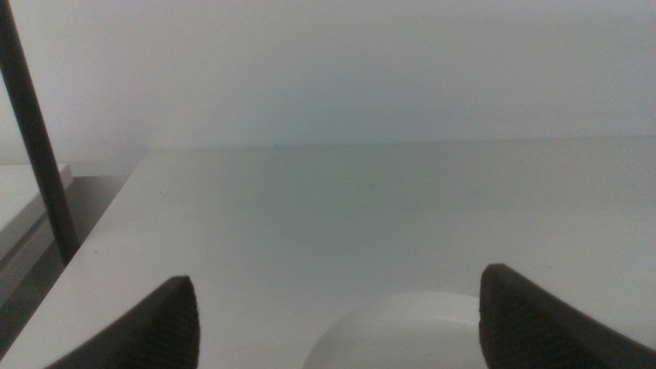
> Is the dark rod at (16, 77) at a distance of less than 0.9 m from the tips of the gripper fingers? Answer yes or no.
Yes.
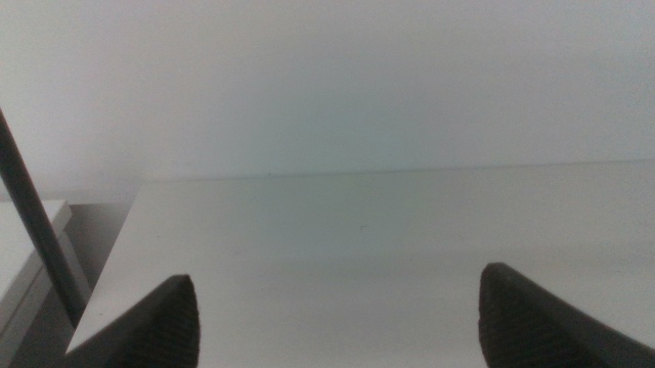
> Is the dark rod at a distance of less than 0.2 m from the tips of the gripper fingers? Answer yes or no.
No.
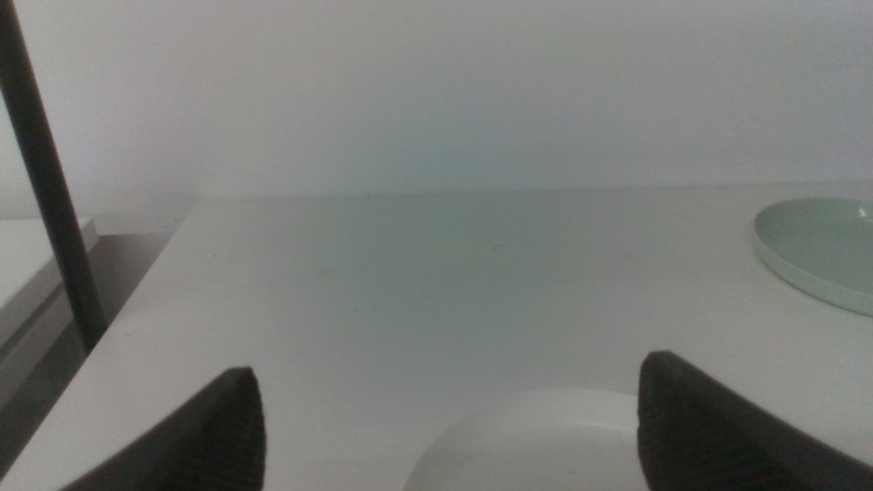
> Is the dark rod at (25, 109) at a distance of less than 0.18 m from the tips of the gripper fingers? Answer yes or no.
No.
